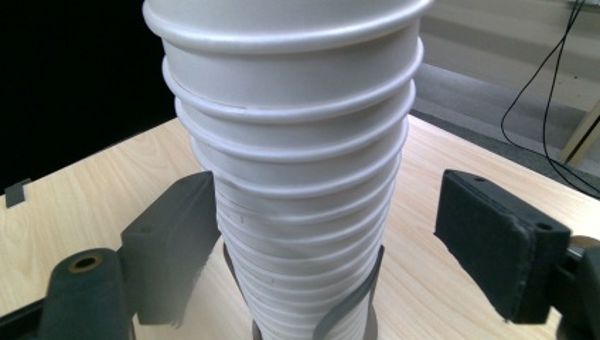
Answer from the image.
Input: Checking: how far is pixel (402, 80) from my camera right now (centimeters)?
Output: ~7.1 centimeters
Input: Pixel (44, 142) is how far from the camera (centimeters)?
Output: ~89.8 centimeters
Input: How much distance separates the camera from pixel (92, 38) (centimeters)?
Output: ~79.8 centimeters
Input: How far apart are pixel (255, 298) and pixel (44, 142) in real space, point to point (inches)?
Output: ~41.0 inches
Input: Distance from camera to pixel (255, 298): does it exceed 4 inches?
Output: yep
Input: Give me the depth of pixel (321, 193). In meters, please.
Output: ~0.098 meters
